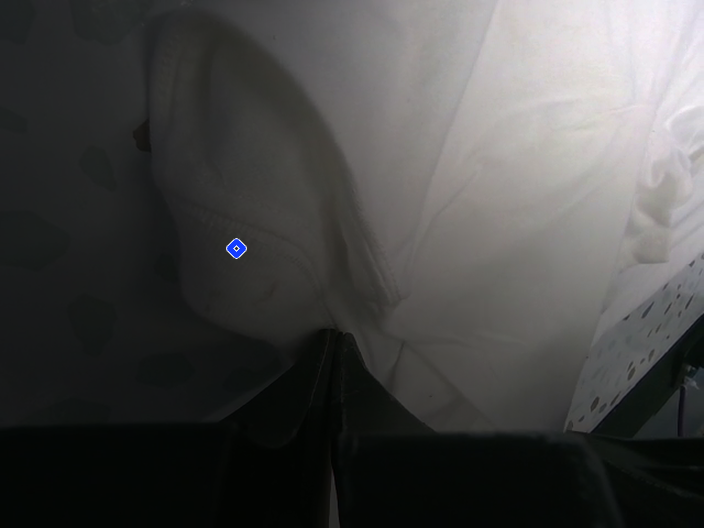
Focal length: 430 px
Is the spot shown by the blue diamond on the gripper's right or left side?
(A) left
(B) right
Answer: A
